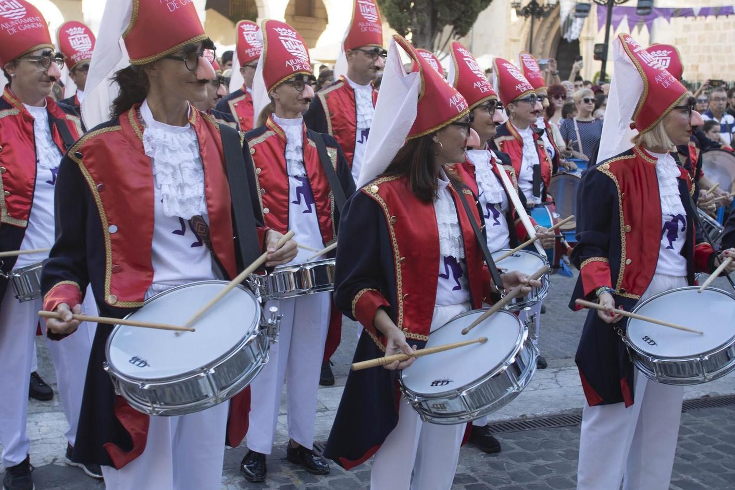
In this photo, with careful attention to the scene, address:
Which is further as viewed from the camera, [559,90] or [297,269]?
[559,90]

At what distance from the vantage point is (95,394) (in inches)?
122

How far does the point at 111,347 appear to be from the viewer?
9.63 feet

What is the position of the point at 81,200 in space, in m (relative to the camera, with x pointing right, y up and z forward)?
(-1.01, 0.16, 3.14)

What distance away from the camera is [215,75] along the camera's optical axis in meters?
3.21

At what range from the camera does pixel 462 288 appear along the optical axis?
376 cm

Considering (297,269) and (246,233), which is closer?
(246,233)

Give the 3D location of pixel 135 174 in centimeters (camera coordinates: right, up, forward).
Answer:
(-82, 25, 312)

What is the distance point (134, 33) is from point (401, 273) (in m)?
1.35

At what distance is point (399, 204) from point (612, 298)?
1143 millimetres

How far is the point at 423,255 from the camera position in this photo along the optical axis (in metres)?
3.53

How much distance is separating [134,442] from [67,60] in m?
6.12

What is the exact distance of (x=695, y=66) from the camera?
2683cm

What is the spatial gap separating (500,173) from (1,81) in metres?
2.94

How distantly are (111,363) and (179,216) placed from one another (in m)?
0.61

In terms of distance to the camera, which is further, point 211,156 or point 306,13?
point 306,13

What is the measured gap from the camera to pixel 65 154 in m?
3.13

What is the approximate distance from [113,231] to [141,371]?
56cm

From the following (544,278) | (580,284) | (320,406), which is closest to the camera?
(580,284)

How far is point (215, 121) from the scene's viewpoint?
11.5 ft

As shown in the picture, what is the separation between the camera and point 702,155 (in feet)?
34.8

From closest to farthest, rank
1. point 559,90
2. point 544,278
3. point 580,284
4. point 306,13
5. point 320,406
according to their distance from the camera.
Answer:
point 580,284, point 544,278, point 320,406, point 559,90, point 306,13

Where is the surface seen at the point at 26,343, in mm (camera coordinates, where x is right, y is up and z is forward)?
(-1818, -525, 4726)
